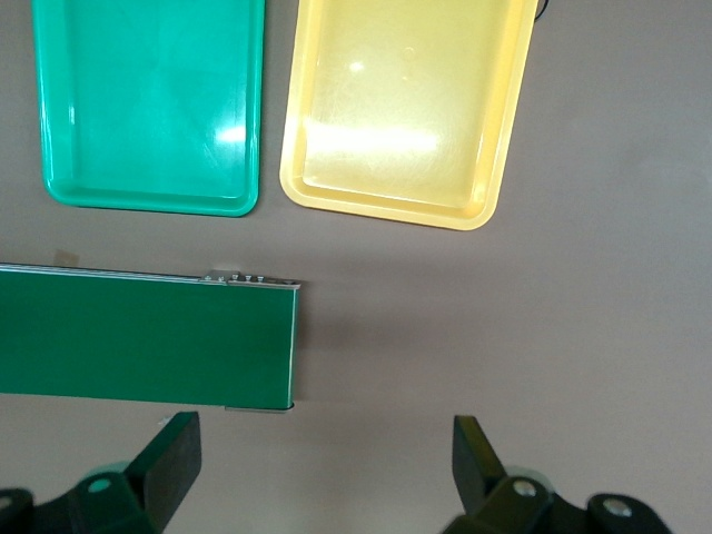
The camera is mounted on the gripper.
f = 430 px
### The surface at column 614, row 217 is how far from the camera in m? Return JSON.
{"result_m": 0.561}

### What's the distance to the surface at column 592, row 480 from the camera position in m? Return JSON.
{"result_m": 0.634}

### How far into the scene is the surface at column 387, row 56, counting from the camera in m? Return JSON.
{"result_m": 0.514}

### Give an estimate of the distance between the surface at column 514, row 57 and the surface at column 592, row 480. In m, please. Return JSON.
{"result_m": 0.601}

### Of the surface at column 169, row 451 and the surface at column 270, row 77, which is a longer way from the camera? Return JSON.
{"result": "surface at column 270, row 77"}

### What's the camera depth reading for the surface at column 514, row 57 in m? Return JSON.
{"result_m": 0.496}

